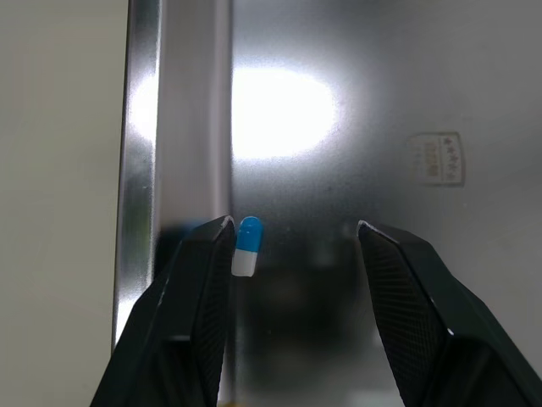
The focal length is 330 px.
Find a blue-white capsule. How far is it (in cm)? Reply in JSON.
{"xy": [251, 228], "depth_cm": 10.9}
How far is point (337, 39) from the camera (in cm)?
12.0
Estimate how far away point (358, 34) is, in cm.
12.1
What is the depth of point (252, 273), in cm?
10.8
